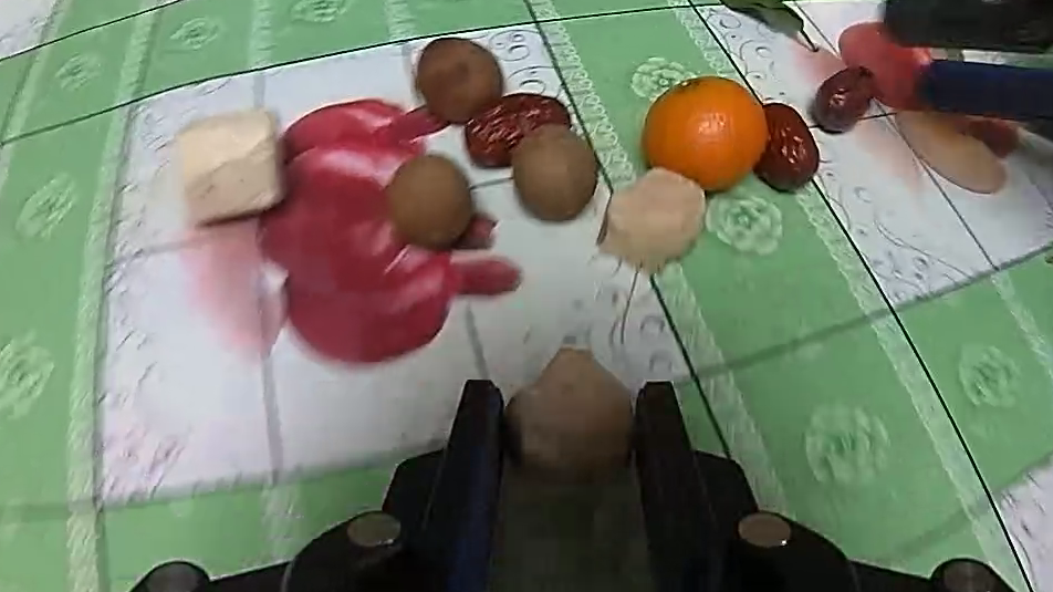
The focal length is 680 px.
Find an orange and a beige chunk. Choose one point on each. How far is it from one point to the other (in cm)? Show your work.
Orange: pixel (708, 123), depth ≈ 16.7 cm
Beige chunk: pixel (229, 158), depth ≈ 15.0 cm
Offset across the image ≈ 11.7 cm
Depth offset = 16.7 - 15.0 = 1.7 cm
Distance = sqrt(offset across the image^2 + depth offset^2) = sqrt(11.7^2 + 1.7^2) = 11.8 cm
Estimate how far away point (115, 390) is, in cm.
13.3
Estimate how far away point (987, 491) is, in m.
0.14
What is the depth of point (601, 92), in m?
0.21
